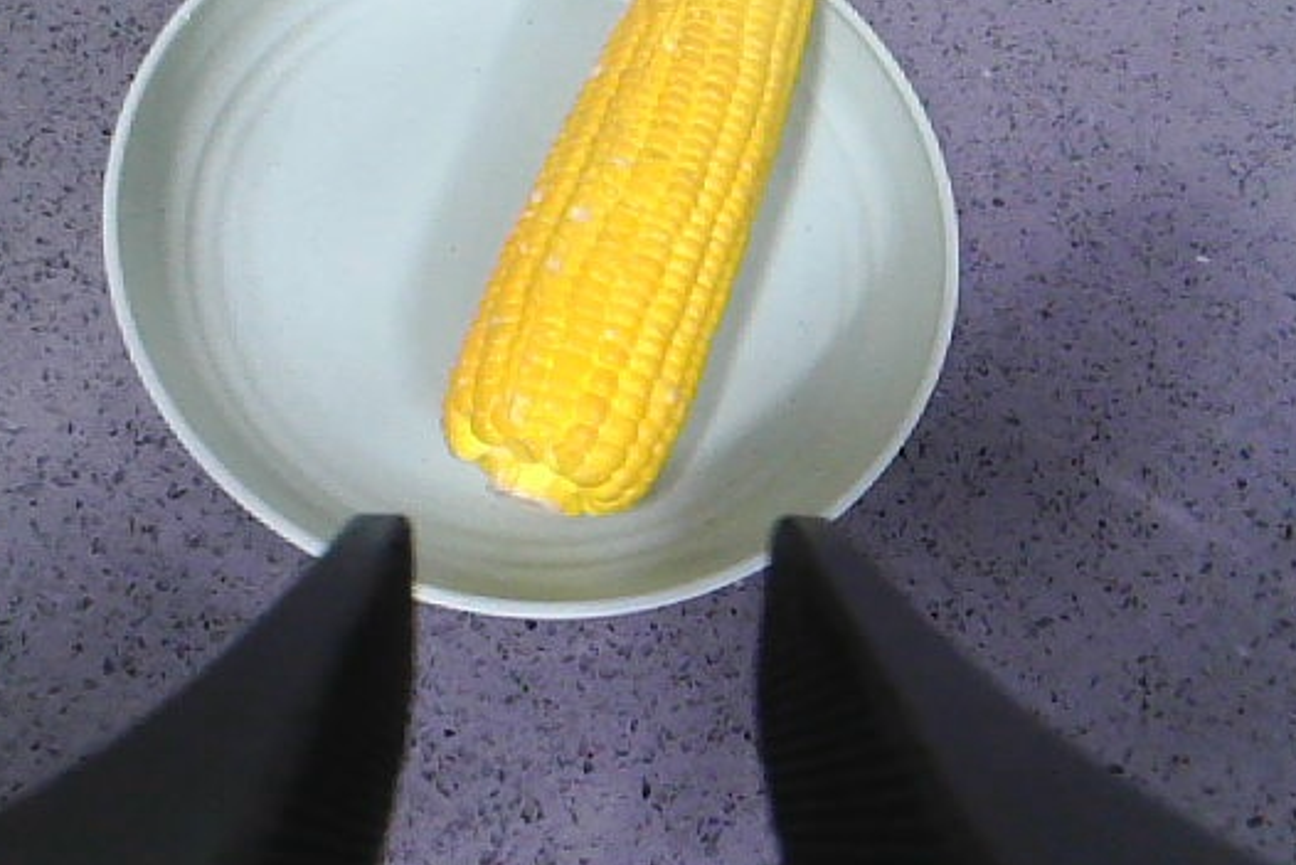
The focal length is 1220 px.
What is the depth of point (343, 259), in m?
0.284
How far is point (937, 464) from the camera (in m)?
0.293
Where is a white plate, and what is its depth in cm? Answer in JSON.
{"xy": [338, 124], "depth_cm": 29.9}
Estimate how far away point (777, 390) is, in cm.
28.6
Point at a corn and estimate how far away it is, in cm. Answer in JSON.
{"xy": [585, 351], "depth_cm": 23.8}
